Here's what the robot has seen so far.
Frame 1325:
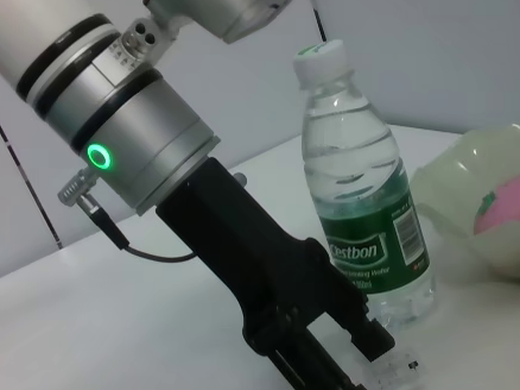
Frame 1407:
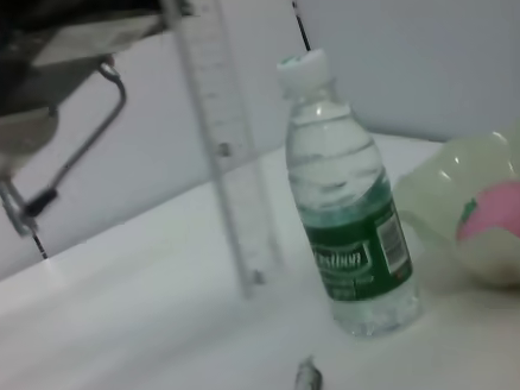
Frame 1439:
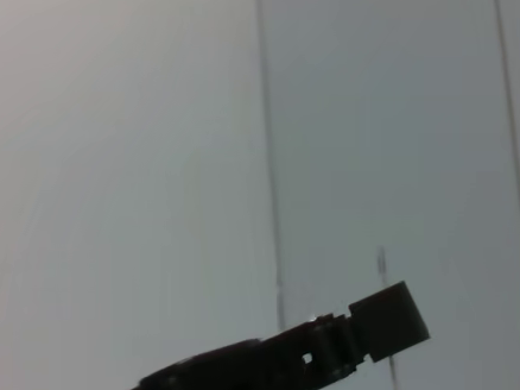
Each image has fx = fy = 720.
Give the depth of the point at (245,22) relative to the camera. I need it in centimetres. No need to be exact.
94 cm

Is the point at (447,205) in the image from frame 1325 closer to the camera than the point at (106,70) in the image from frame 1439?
Yes

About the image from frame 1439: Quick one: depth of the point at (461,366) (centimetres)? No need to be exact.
62 cm

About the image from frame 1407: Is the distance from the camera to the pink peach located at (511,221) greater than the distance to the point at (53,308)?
No

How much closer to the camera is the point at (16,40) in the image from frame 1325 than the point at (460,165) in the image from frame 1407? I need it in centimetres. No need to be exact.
25 cm

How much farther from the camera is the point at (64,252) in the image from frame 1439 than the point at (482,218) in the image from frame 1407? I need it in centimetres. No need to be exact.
34 cm

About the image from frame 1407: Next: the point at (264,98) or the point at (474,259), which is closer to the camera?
The point at (474,259)

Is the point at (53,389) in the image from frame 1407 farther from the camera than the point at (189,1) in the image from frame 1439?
No

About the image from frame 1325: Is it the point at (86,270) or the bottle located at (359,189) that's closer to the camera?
The bottle located at (359,189)

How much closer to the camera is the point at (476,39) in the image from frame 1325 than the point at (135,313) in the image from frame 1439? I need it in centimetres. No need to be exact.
13 cm

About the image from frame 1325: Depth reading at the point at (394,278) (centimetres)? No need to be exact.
43 cm

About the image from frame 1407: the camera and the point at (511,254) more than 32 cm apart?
Yes

